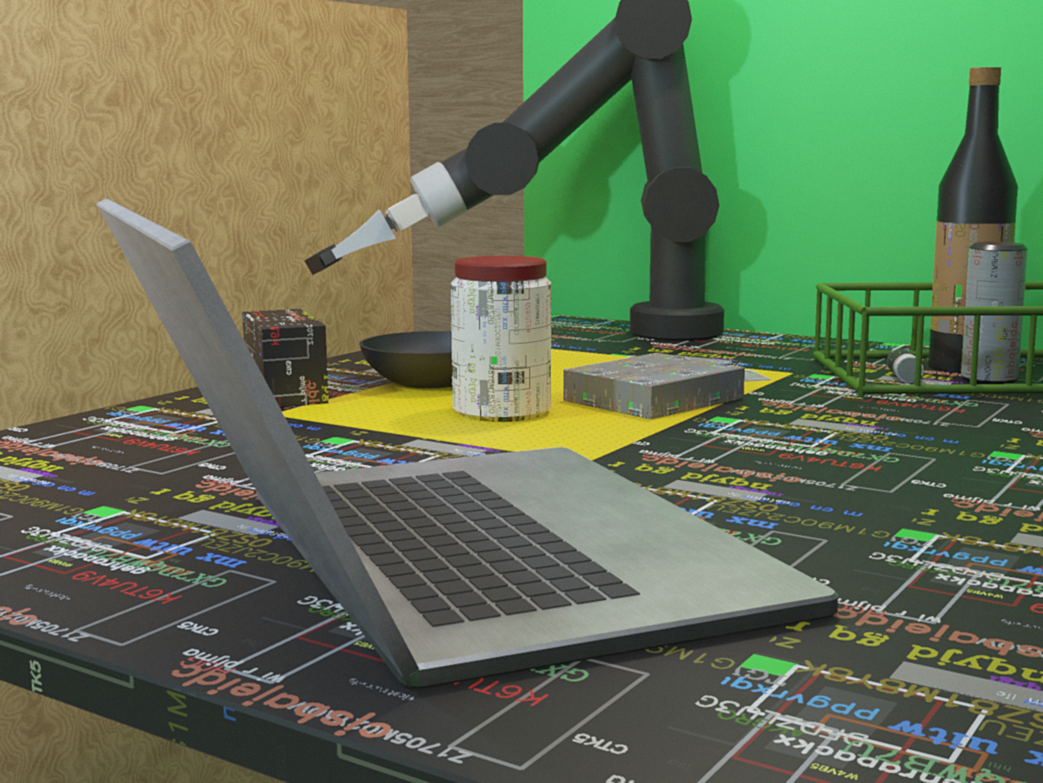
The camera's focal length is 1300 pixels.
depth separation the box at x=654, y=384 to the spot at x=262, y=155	1.6 ft
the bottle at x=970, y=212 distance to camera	4.2 ft
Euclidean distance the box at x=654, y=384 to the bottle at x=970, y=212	1.3 ft
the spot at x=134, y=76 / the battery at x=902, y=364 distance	2.9 ft
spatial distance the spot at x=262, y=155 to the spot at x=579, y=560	3.4 ft
